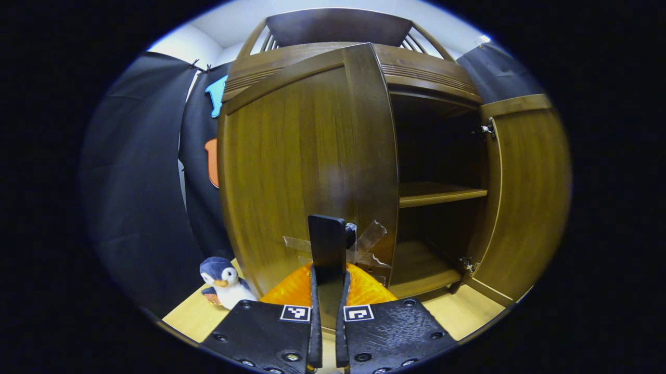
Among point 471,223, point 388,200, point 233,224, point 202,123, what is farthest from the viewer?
point 202,123

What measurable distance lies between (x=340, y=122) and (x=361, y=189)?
0.230ft

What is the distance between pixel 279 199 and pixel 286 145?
6.7 centimetres

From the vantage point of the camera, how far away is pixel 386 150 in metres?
0.123

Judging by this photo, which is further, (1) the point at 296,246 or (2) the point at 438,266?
(2) the point at 438,266

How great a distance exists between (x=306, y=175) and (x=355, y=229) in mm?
74

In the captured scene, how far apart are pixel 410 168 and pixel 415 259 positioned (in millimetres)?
364

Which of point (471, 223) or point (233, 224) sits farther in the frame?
point (471, 223)

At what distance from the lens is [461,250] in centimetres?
31.9

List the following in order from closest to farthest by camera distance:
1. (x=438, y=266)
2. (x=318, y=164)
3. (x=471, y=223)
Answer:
(x=318, y=164), (x=471, y=223), (x=438, y=266)

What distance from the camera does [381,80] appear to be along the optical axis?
0.111 meters

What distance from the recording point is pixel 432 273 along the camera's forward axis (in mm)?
351

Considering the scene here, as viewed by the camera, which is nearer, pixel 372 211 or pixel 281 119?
pixel 372 211

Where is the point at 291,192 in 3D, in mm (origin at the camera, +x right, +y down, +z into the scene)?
(-42, 5, 169)

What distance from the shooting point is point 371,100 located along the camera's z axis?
0.121 meters

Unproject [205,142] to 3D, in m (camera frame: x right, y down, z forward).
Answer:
(-0.640, -0.271, 0.636)

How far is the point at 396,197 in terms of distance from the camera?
0.406ft

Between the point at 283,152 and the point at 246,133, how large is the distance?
0.078 meters

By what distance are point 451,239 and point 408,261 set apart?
6.16 inches

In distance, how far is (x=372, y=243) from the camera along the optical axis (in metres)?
0.137

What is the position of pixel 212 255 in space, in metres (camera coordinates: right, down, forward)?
(-0.672, 0.431, 0.693)

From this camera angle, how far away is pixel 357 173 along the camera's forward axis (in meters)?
0.138

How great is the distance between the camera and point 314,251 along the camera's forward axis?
0.361 feet
